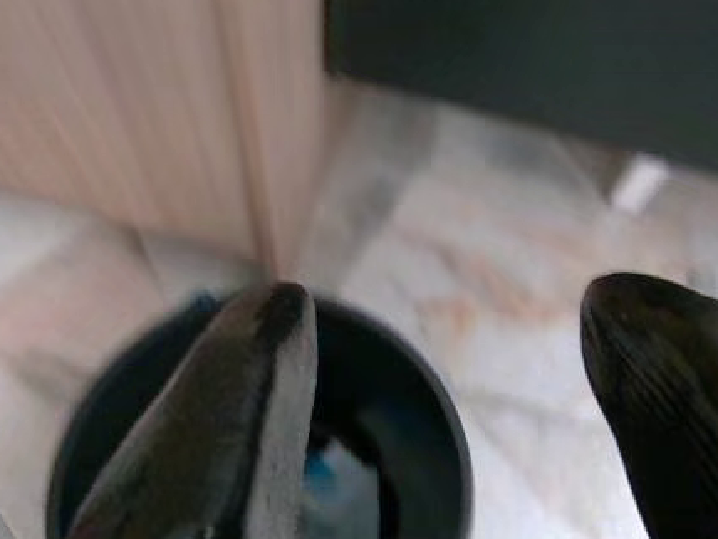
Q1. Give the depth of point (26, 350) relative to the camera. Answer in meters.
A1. approximately 0.788 meters

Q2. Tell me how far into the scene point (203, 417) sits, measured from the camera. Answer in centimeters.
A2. approximately 6.3 centimeters

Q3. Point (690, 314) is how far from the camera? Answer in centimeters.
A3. approximately 7.5 centimeters

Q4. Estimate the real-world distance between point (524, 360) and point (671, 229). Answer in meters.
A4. approximately 0.277 meters

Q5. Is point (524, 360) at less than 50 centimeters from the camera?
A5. no

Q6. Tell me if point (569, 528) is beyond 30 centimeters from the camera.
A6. yes

